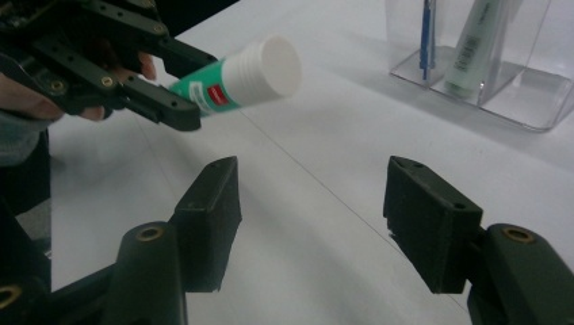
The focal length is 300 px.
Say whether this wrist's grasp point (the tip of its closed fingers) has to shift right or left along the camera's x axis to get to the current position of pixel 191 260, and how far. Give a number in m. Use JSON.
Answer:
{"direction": "left", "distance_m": 0.032}

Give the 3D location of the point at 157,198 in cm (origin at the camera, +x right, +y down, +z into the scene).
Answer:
(-10.8, 3.1, 24.7)

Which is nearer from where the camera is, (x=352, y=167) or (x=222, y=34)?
(x=352, y=167)

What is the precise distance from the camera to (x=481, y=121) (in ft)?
0.67

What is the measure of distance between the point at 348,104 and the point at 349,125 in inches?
1.01

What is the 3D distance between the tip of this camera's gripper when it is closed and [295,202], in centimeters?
9.4

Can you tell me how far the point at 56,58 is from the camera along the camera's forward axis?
0.15 m

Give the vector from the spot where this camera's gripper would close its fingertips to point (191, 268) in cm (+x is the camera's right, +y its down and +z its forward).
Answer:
(-3.2, 1.9, -4.1)

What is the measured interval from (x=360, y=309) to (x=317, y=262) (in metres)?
0.03

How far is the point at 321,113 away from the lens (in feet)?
0.84

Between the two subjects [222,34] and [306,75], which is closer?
[306,75]

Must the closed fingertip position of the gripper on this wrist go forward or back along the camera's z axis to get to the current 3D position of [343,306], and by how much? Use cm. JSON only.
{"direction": "forward", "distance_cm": 4.0}

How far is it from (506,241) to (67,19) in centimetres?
22.5

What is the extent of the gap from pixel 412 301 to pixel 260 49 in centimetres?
13.9

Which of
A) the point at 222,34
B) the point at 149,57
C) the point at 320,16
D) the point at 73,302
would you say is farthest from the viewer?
the point at 222,34

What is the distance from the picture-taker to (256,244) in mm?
191

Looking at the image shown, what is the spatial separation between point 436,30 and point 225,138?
0.19 metres

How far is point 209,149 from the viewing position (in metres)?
0.27

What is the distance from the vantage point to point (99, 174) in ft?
0.96

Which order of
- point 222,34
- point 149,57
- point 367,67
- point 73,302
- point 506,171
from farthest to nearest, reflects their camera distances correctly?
point 222,34, point 367,67, point 149,57, point 506,171, point 73,302

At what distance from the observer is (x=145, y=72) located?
202mm

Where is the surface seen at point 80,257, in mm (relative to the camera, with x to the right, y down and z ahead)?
(-161, 75, 228)

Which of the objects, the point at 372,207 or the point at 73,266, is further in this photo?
the point at 73,266

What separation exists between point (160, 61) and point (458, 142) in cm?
40.4

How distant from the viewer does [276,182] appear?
0.22 m

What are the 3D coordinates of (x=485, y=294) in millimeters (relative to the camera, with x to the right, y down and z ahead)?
(43, 29, 63)

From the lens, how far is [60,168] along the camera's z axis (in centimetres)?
31.9
